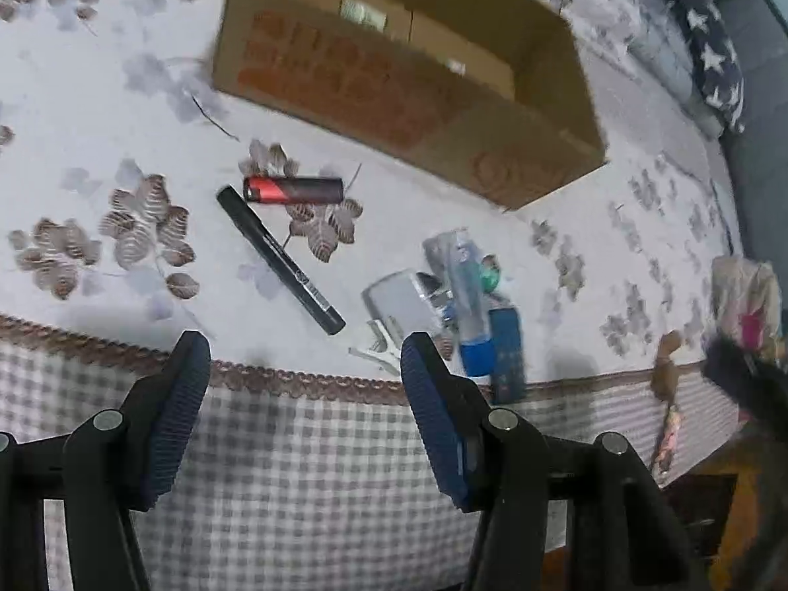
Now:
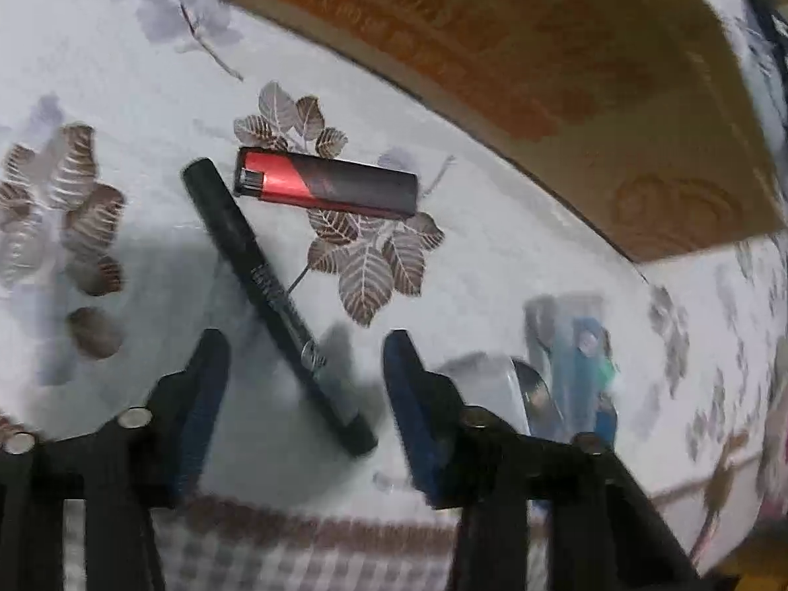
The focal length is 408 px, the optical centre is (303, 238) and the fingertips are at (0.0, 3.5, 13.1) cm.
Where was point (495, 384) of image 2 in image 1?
[404, 283]
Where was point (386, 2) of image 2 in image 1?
[311, 84]
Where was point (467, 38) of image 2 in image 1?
[358, 97]
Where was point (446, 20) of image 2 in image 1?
[345, 89]
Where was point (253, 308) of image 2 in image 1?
[265, 260]
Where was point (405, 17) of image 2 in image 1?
[323, 91]
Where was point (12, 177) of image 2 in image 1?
[118, 208]
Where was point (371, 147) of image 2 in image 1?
[315, 165]
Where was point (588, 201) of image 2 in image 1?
[457, 174]
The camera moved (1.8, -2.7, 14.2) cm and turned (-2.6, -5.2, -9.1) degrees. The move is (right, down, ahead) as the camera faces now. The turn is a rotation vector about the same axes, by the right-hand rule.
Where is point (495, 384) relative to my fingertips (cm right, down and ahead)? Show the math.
In image 1: (404, 283)
Lens distortion: too large to triangulate
Estimated depth ≈ 14.7 cm
Right of the camera ≈ 7.9 cm
Down from the camera ≈ 6.0 cm
Offset = (right, down, depth) - fingertips = (7.9, 6.0, 14.7) - (0.0, 3.5, 13.1) = (7.9, 2.5, 1.6) cm
Would the fingertips close on that exact spot? no
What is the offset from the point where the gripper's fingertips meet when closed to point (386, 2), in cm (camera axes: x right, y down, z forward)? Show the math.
In image 1: (311, 84)
Lens distortion: too large to triangulate
Estimated depth ≈ 14.5 cm
Right of the camera ≈ 3.4 cm
Down from the camera ≈ -9.7 cm
Offset = (right, down, depth) - fingertips = (3.4, -9.7, 14.5) - (0.0, 3.5, 13.1) = (3.4, -13.2, 1.4) cm
Would the fingertips close on that exact spot? no
